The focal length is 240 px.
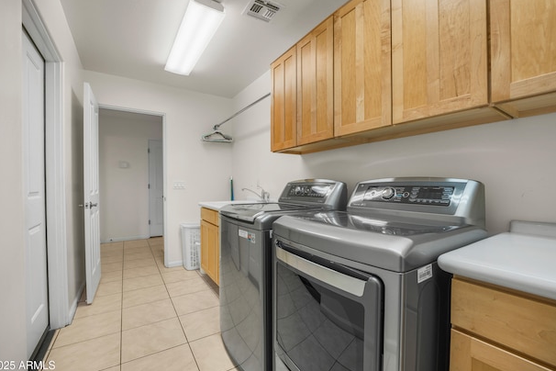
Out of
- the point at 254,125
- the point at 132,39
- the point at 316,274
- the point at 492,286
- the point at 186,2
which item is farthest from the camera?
the point at 254,125

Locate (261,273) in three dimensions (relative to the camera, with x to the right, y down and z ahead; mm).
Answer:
(-83, 463, 1273)

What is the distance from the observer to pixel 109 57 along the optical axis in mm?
2675

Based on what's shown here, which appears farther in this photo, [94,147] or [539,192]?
[94,147]

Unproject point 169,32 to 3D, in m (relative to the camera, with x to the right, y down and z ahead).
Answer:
(-0.98, -1.39, 2.22)

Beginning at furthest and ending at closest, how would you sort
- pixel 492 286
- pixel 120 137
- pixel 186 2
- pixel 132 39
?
pixel 120 137, pixel 132 39, pixel 186 2, pixel 492 286

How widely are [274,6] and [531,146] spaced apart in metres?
1.84

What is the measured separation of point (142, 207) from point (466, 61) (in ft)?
18.7

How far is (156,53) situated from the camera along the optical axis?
2.58m

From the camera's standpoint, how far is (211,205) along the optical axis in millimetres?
2524

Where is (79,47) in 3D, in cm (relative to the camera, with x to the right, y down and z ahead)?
(-199, -139, 248)

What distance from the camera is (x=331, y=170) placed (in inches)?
78.2

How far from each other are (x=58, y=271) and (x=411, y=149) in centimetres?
270

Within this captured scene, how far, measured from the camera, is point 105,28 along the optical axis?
7.22 ft

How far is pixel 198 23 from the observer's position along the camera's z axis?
2.00 m

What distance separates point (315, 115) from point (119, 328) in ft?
7.32

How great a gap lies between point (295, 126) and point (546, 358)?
162 centimetres

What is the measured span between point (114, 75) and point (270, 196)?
98.6 inches

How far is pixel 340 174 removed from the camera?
1.90 meters

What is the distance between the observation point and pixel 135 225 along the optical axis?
5.13 metres

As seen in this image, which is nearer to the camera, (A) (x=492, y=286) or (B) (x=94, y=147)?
(A) (x=492, y=286)

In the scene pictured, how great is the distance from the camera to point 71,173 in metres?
2.21

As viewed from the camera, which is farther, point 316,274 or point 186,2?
point 186,2
